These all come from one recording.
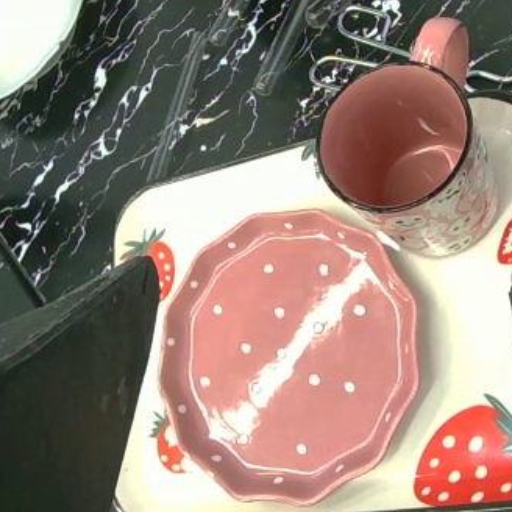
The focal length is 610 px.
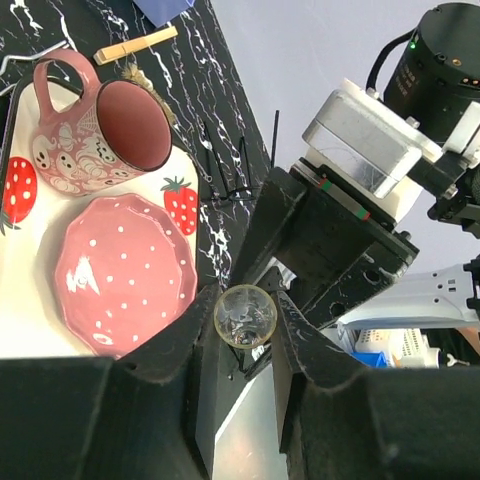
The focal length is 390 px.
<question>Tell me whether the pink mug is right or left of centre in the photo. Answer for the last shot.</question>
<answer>Left.</answer>
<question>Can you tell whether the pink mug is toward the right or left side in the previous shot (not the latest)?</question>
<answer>Right.</answer>
